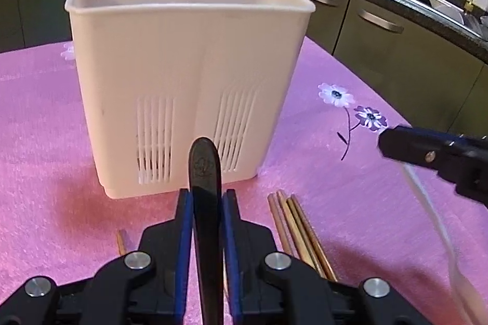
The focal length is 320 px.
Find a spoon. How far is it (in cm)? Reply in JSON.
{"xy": [447, 248], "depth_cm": 22.1}
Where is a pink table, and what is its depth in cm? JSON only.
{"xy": [0, 155], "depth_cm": 25.7}
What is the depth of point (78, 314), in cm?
6.4
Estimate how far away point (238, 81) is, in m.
0.19
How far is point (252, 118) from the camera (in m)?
0.22
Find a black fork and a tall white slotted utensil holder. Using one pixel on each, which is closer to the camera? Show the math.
Black fork: pixel (208, 248), depth ~ 11.6 cm
Tall white slotted utensil holder: pixel (189, 71), depth ~ 17.8 cm
Comparison: 11.6 < 17.8
Answer: black fork
